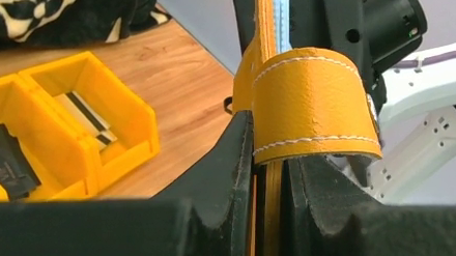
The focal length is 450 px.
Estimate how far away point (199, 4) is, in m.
1.076
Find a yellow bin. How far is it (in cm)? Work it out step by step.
Pixel: (79, 75)
Edge pixels: (63, 59), (137, 165)
Apparent size = √((137 − 63)² + (165 − 59)²) = 129 px
Real size ≈ 18.5 cm
Depth = focal length × real size ÷ apparent size = 450 × 18.5 ÷ 129 = 64.5 cm
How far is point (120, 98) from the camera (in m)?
0.653
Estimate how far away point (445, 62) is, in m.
0.440
